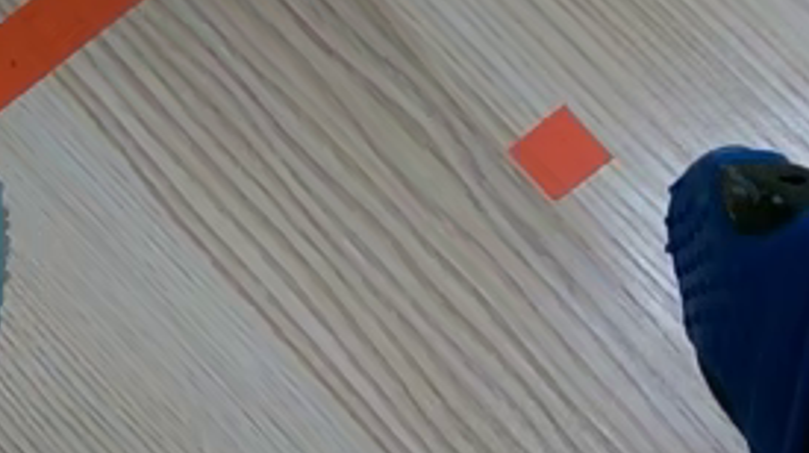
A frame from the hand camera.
> how wide the small orange square near (560, 157) is? (Unit: centimetres)
Around 2.1 cm
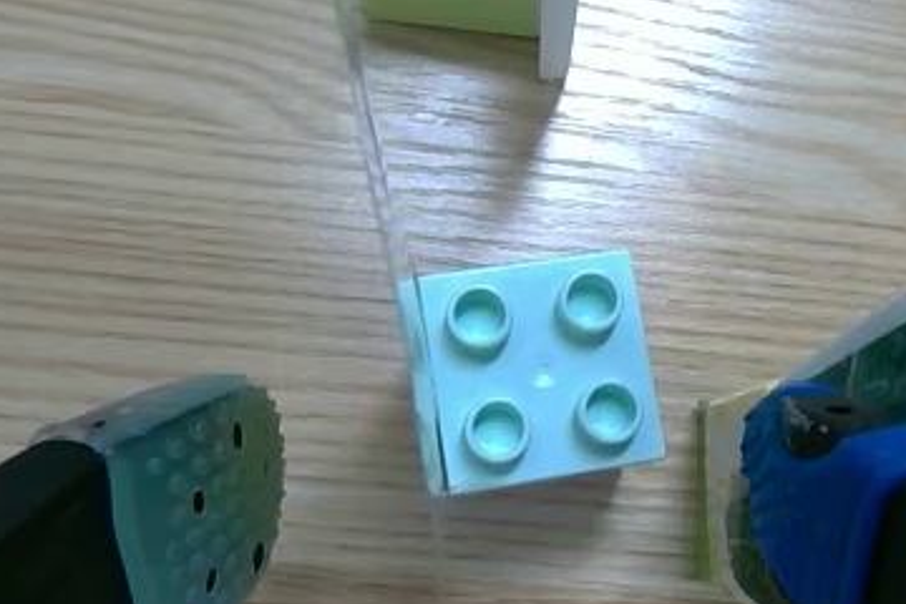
> how wide the light blue brick near (534, 401) is? (Unit: centimetres)
Around 3.8 cm
